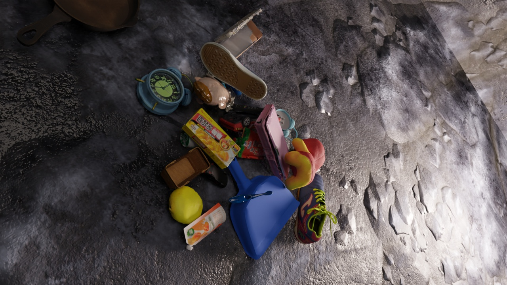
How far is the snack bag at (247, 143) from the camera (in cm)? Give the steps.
Endpoints: (248, 128), (248, 159)
Physical span ≈ 8.9 cm
Span in pixels = 159 - 128 = 31 px
Focal length ≈ 360 px
Depth = focal length × physical span / span in pixels = 360 × 8.9 / 31 = 103.4 cm
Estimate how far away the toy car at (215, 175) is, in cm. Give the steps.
Endpoints: (206, 169), (227, 184)
Physical span ≈ 6.7 cm
Span in pixels = √((227 - 206)² + (184 - 169)²) = 26 px
Depth = focal length × physical span / span in pixels = 360 × 6.7 / 26 = 92.8 cm
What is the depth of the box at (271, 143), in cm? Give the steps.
Endpoints: (262, 110), (285, 179)
Physical span ≈ 21.3 cm
Span in pixels = √((285 - 262)² + (179 - 110)²) = 73 px
Depth = focal length × physical span / span in pixels = 360 × 21.3 / 73 = 105.0 cm
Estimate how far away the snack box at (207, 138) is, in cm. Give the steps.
Endpoints: (190, 118), (232, 161)
Physical span ≈ 15.4 cm
Span in pixels = √((232 - 190)² + (161 - 118)²) = 60 px
Depth = focal length × physical span / span in pixels = 360 × 15.4 / 60 = 92.4 cm
